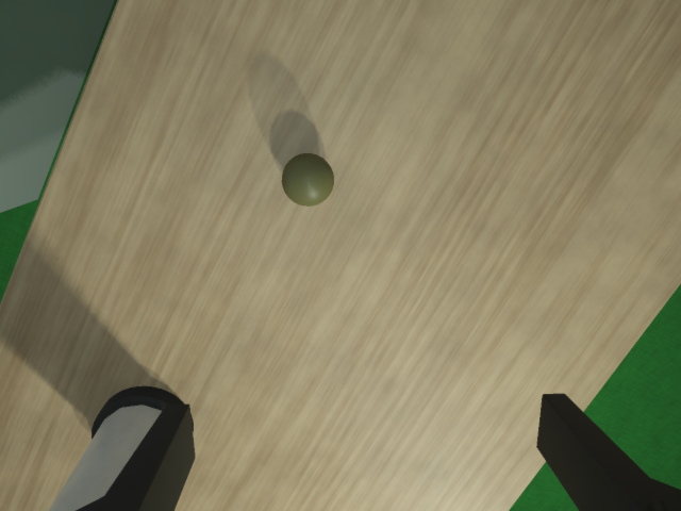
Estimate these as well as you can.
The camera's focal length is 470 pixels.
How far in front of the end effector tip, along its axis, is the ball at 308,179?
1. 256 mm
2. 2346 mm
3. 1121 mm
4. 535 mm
1
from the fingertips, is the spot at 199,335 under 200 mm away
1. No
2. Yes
1
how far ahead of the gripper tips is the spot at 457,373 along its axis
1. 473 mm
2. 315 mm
2
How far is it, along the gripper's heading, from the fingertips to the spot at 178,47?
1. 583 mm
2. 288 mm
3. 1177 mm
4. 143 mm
2
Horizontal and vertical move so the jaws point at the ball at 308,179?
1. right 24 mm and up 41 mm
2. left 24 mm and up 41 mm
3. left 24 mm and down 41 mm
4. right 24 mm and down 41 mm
2
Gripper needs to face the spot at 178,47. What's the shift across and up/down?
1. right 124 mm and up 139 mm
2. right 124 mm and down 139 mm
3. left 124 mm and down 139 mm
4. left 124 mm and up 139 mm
4
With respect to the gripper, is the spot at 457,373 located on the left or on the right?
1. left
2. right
2
